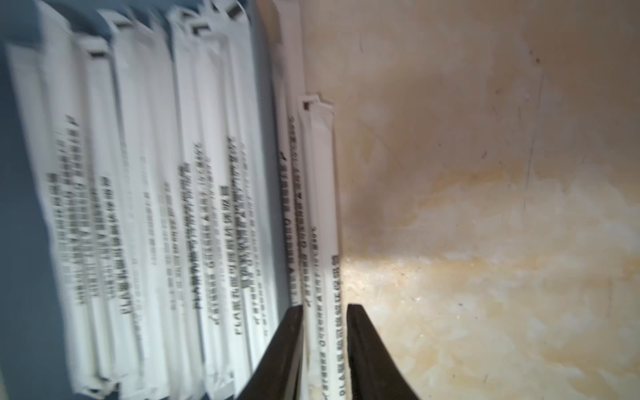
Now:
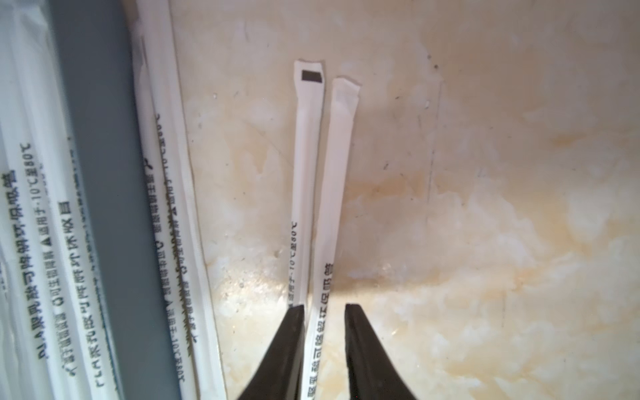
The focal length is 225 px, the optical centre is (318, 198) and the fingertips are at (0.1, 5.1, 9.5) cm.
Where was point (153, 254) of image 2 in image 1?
[282, 229]
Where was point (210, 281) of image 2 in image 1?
[324, 254]
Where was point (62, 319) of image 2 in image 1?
[212, 279]
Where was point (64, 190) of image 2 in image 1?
[225, 177]
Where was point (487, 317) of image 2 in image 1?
[590, 305]
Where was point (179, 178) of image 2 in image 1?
[305, 168]
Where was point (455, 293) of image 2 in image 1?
[554, 278]
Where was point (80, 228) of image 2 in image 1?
[232, 207]
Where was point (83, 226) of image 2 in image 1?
[234, 206]
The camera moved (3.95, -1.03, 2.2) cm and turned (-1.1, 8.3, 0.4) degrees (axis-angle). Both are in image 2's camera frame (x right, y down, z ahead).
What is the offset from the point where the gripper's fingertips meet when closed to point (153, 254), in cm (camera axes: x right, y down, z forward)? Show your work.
Same point in image 1: (282, 229)
Lens distortion: small
Without the rotation = (282, 229) rotated by (1.1, -8.3, -0.4) degrees = (248, 226)
Shift in x = 248 − 153 = 95 px
Pixels from centre = 248 − 318 = -70 px
Depth = (focal length × move right − pixels from centre × move ahead) / shift = (225 × 3.95 − (-70) × 2.2) / 95 = (888.75 − (-154)) / 95 = 1042.75 / 95 = 11.0 cm
Right of the camera ≈ -8.2 cm
Down from the camera ≈ 2.5 cm
From the fingertips = (right, down, depth) − fingertips = (-8.2, 2.5, 11.0) − (0.1, 5.1, 9.5) = (-8.3, -2.6, 1.5) cm
Between the fingers? no
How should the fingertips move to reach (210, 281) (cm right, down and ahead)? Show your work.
Same point in image 1: (324, 254)
Lens distortion: small
Without the rotation = (324, 254) rotated by (1.1, -8.3, -0.4) degrees = (292, 250)
Shift in x = 292 − 210 = 82 px
Pixels from centre = 292 − 318 = -26 px
Depth = (focal length × move right − pixels from centre × move ahead) / shift = (225 × 3.95 − (-26) × 2.2) / 82 = (888.75 − (-57.2)) / 82 = 945.95 / 82 = 11.5 cm
Right of the camera ≈ -5.5 cm
Down from the camera ≈ 4.0 cm
From the fingertips = (right, down, depth) − fingertips = (-5.5, 4.0, 11.5) − (0.1, 5.1, 9.5) = (-5.6, -1.1, 2.0) cm
Between the fingers? no
